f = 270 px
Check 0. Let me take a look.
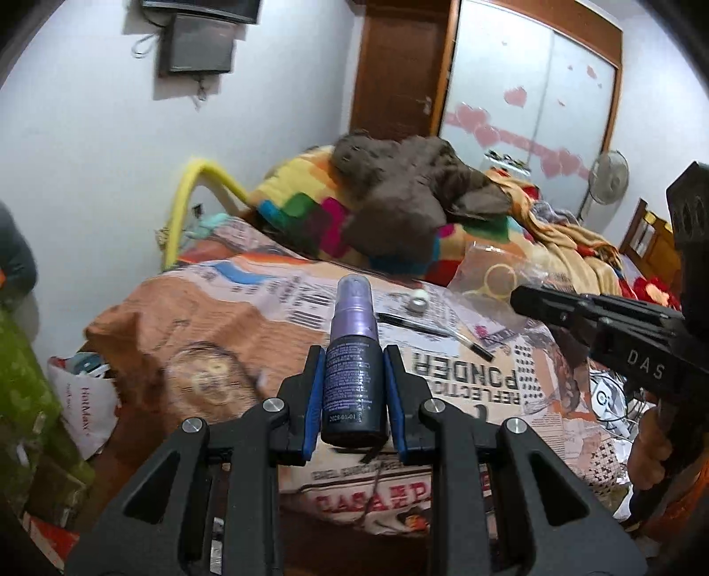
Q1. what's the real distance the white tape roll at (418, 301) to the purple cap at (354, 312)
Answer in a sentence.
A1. The distance from the white tape roll at (418, 301) to the purple cap at (354, 312) is 36.4 cm.

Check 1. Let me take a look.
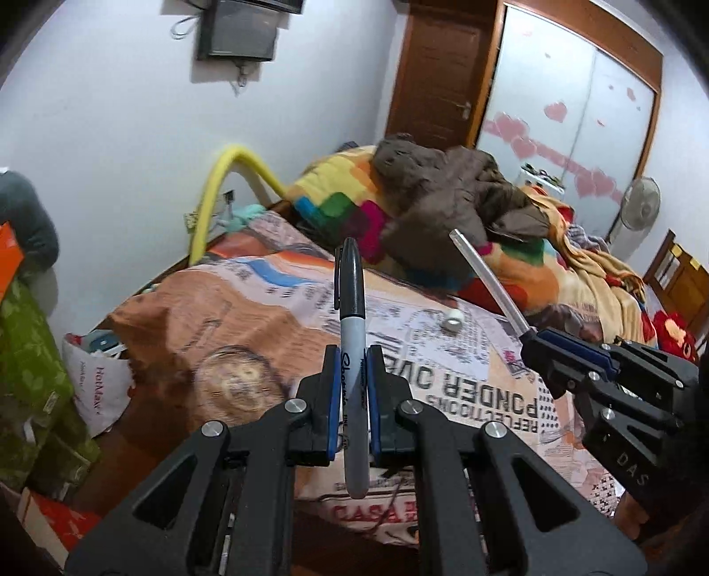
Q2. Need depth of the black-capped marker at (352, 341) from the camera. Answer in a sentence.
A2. The camera's distance to the black-capped marker at (352, 341) comes out to 12.0 cm.

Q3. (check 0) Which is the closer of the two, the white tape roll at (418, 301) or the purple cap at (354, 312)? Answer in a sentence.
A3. Looking at the white tape roll at (418, 301) and the purple cap at (354, 312), what sits nearer the lens is the purple cap.

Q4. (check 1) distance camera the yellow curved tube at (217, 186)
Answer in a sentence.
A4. From the lens, the yellow curved tube at (217, 186) is about 104.7 cm away.

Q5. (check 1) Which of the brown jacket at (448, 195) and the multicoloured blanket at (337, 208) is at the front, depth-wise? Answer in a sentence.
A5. Looking at the brown jacket at (448, 195) and the multicoloured blanket at (337, 208), the camera sits closer to the brown jacket.

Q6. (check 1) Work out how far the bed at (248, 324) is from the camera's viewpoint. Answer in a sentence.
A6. Along the camera's viewing axis, the bed at (248, 324) is 38.9 cm out.

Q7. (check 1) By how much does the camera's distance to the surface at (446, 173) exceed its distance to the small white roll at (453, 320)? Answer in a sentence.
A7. The offset in depth of the surface at (446, 173) relative to the small white roll at (453, 320) is 12.1 cm.

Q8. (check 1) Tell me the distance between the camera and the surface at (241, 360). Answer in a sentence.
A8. The distance from the camera to the surface at (241, 360) is 34.7 cm.

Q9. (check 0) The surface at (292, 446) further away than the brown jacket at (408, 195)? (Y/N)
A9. N

